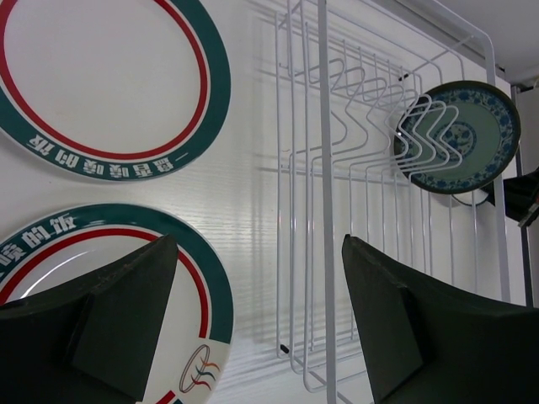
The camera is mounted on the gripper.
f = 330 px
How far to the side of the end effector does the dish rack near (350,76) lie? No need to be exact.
From here, 11 cm right.
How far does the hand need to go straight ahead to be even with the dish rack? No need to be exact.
It's 33 cm.
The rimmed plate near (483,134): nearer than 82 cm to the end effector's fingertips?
yep
